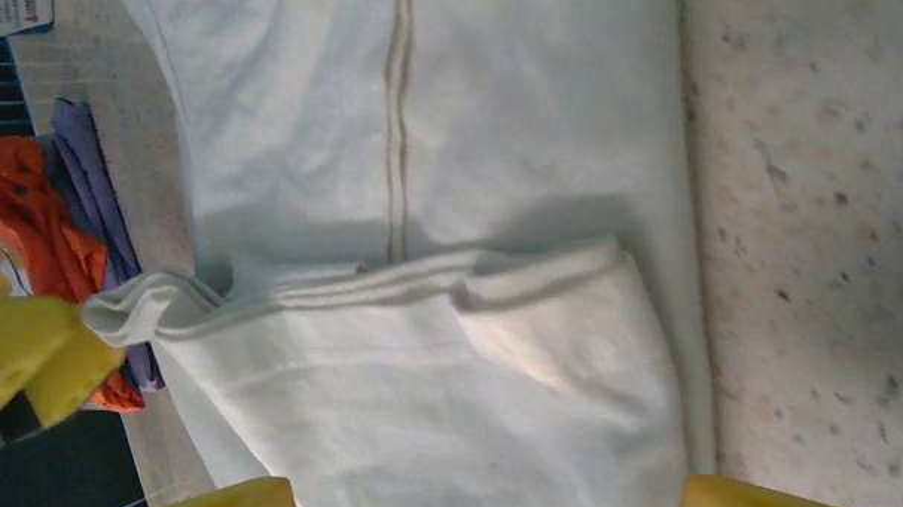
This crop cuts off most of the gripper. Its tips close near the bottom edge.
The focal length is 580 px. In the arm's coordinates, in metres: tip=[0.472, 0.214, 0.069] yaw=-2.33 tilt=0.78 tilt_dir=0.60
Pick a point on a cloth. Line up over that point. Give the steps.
Cloth: pixel (467, 411)
Spot straight below the gripper: (625, 410)
Error right in the image ≈ -0.044 m
Error up in the image ≈ -0.015 m
Image right, in the arm's axes = (cos(yaw), sin(yaw)) = (cos(-2.33), sin(-2.33)) = (-0.688, -0.725)
Image up, in the arm's axes = (-sin(yaw), cos(yaw)) = (0.725, -0.688)
Move = error right × image right + error up × image up = -0.044 × (-0.688, -0.725) + (-0.015) × (0.725, -0.688) = (0.019, 0.042) m
New position = tip + move = (0.472, 0.214) + (0.019, 0.042) = (0.491, 0.256) m
Length of the move = √(0.019² + 0.042²) = 0.046 m
Lined up before moving (within 0.02 m)? 0.046 ≥ 0.02, so no
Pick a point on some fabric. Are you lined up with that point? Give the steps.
Fabric: pixel (78, 173)
Spot straight below the gripper: (625, 410)
Error right in the image ≈ -0.413 m
Error up in the image ≈ 0.023 m
Image right, in the arm's axes = (cos(yaw), sin(yaw)) = (cos(-2.33), sin(-2.33)) = (-0.688, -0.725)
Image up, in the arm's axes = (-sin(yaw), cos(yaw)) = (0.725, -0.688)
Move = error right × image right + error up × image up = -0.413 × (-0.688, -0.725) + 0.023 × (0.725, -0.688) = (0.301, 0.284) m
New position = tip + move = (0.472, 0.214) + (0.301, 0.284) = (0.773, 0.498) m
Length of the move = √(0.301² + 0.284²) = 0.414 m
Lined up (within 0.02 m)? 0.414 ≥ 0.02, so no
